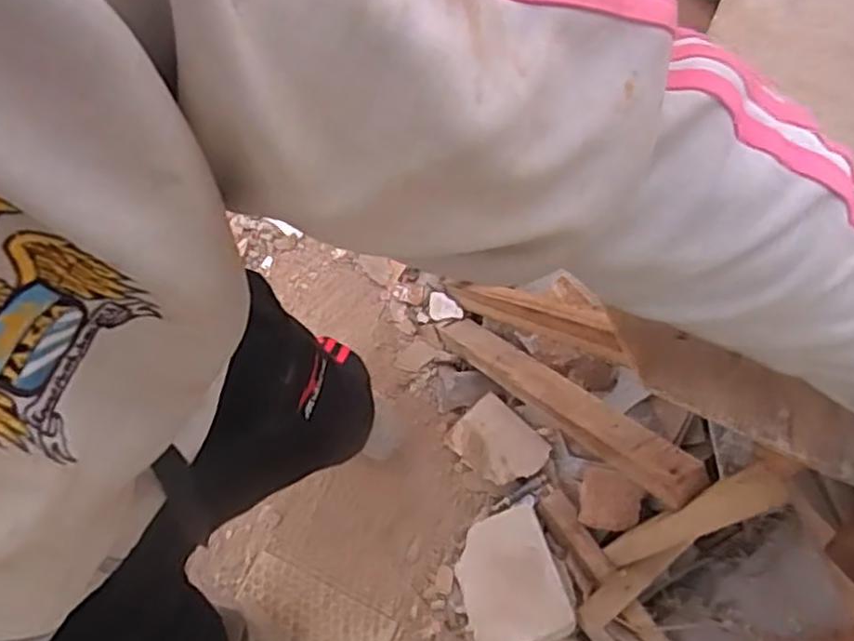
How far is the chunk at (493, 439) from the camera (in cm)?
128.5
